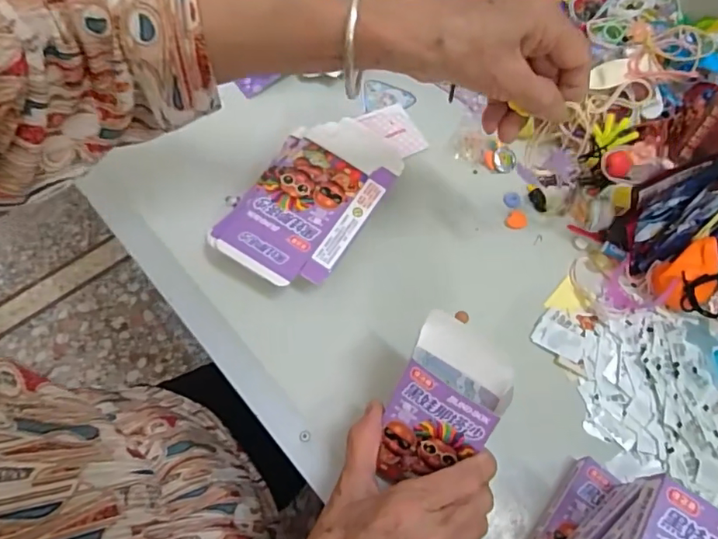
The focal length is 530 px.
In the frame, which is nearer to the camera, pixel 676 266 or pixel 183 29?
pixel 183 29

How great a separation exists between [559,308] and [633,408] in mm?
95

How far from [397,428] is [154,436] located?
0.191 m

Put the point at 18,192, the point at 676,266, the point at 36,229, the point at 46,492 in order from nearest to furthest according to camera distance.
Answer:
the point at 46,492
the point at 18,192
the point at 676,266
the point at 36,229

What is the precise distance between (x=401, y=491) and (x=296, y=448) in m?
0.110

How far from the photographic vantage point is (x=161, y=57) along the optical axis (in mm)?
298

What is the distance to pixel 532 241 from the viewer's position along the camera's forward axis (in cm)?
46.0

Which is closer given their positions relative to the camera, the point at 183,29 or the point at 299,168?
the point at 183,29

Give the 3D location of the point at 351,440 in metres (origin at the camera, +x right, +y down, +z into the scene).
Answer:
(-0.004, 0.110, 0.342)

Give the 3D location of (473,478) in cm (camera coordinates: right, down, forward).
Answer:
(6.8, 12.3, 30.4)

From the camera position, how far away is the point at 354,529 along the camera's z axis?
29.7 cm

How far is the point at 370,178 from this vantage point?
0.445m

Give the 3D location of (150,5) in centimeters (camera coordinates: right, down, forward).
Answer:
(-10.6, -13.7, 28.7)

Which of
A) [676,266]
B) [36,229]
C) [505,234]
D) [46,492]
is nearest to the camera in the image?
[46,492]

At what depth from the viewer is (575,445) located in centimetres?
38.2

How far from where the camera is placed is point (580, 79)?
31.6 centimetres

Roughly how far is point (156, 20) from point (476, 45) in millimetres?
168

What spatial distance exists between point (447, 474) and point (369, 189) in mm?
235

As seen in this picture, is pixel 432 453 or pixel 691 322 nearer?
pixel 432 453

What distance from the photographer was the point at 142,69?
0.304 metres

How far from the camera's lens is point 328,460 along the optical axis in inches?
14.81

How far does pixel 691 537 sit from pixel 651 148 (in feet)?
1.060

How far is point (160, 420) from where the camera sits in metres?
0.427
